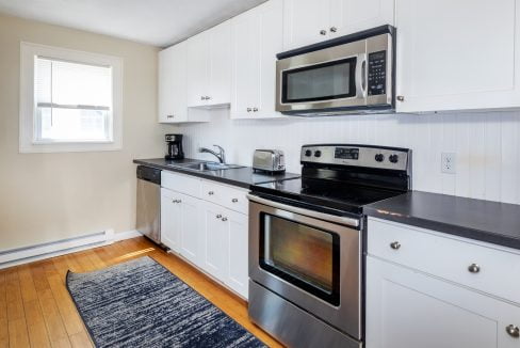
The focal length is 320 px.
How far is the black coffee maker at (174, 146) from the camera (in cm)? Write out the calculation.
Opposite edges: (174, 133), (174, 159)
Real size ≈ 30.8 cm
Size in the image = 159 − 133 = 26 px
Depth = focal length × real size / size in the image = 320 × 30.8 / 26 = 379.1 cm
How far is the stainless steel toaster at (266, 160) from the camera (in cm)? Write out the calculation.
Opposite edges: (252, 161), (284, 161)
Real size ≈ 25.2 cm
Size in the image = 284 − 252 = 32 px
Depth = focal length × real size / size in the image = 320 × 25.2 / 32 = 252.0 cm
